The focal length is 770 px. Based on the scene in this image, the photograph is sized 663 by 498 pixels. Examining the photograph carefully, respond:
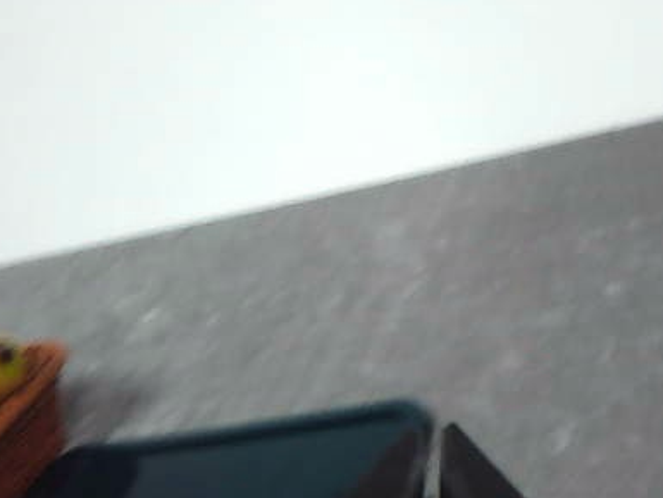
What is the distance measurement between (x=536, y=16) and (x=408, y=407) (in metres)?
0.397

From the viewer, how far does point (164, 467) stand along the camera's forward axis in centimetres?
49.3

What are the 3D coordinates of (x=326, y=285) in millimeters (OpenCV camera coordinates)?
(-4, 29, 632)

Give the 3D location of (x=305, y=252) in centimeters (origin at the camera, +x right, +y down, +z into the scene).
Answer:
(-2.3, 0.3, 70.5)

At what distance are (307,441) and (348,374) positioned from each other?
65 mm

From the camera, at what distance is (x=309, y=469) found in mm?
435

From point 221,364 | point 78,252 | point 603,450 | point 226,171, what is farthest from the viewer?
point 78,252

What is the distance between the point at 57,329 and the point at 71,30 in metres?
0.296

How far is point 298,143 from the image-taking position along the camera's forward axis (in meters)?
0.799

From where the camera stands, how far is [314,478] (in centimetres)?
42.6

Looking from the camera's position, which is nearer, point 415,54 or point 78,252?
point 415,54

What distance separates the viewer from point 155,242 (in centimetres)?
87.2

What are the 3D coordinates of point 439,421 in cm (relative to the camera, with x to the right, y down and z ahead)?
(6.1, 9.7, 43.1)

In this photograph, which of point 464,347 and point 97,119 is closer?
point 464,347

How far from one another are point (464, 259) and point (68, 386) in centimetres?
32.9

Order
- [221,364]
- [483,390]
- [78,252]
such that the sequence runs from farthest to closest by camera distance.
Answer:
1. [78,252]
2. [221,364]
3. [483,390]

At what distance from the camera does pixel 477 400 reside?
0.434 m

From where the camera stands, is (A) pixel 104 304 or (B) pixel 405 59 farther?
(A) pixel 104 304

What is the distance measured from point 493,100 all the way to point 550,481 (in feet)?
1.437

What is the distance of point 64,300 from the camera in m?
0.817

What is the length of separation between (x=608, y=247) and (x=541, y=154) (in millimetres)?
202

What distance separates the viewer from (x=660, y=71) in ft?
2.164

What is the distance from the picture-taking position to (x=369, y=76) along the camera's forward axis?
74.3cm
